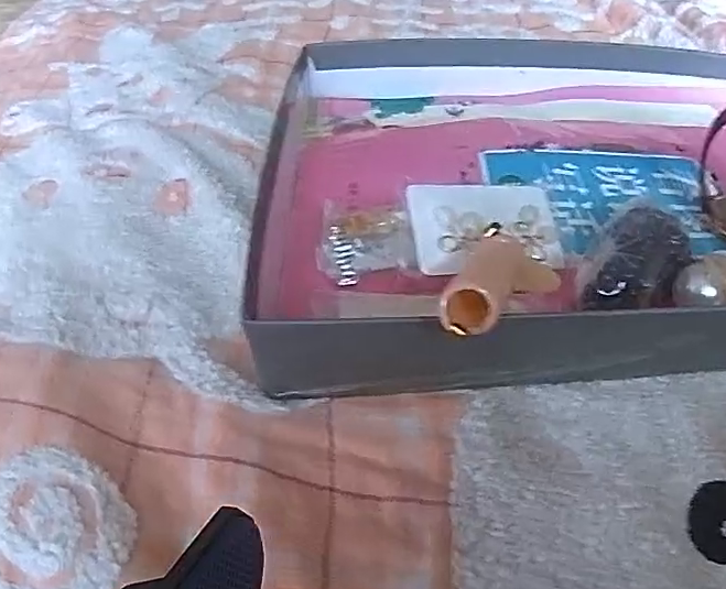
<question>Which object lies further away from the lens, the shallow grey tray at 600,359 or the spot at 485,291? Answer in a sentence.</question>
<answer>The shallow grey tray is the more distant one.</answer>
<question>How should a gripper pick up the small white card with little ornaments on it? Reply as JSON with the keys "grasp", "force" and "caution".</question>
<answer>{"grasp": "pinch the card by a free edge, away from the ornaments", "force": "light", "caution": "move the peach tube-shaped item lying against it out of the way first, and don't bend the card"}</answer>
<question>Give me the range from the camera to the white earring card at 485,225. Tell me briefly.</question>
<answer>26.4 centimetres.</answer>
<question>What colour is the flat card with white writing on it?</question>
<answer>Blue, slightly teal</answer>
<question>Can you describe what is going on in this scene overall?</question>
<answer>An open, shallow box of small odds and ends rests on a soft, patterned fabric surface. Inside are cards, a clear packet, a peach tube-shaped item and a dark item in clear wrapping. A dark pointed part, probably from the gripper, shows at the bottom edge.</answer>
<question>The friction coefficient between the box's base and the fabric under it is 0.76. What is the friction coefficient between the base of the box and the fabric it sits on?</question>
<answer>The friction coefficient between the box's base and the fabric is 0.76.</answer>
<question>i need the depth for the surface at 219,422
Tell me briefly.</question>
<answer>About 23.6 centimetres.</answer>
